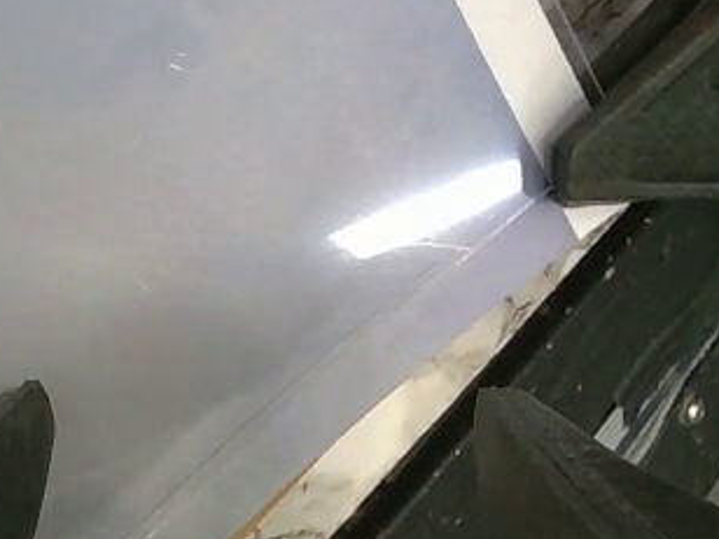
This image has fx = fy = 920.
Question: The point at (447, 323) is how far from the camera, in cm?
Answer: About 21.2 centimeters.

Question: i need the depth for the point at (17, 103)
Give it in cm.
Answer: Its depth is about 14.3 centimeters.

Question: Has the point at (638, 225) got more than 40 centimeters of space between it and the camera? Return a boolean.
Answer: false

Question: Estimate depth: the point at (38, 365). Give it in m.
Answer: It's about 0.153 meters away.

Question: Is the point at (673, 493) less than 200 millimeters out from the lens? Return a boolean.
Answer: true

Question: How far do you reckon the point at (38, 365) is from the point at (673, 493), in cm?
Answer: Best guess: 10.4 centimeters.

